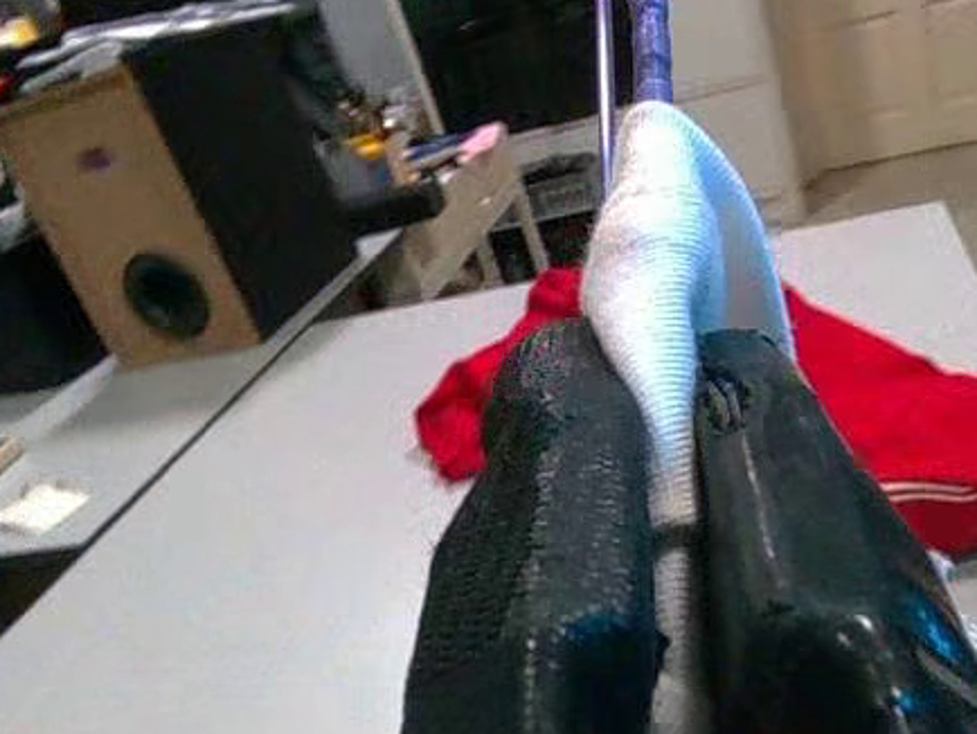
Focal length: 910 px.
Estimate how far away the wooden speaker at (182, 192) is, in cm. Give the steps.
Physical size ≈ 32.7 cm
Edge pixels: (123, 57), (248, 344)
Apparent size = √((248 − 123)² + (344 − 57)²) = 313 px
Depth = focal length × physical size / apparent size = 910 × 32.7 / 313 = 95.1 cm
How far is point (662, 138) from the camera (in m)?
0.09
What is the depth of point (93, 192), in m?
0.99
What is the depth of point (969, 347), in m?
0.62
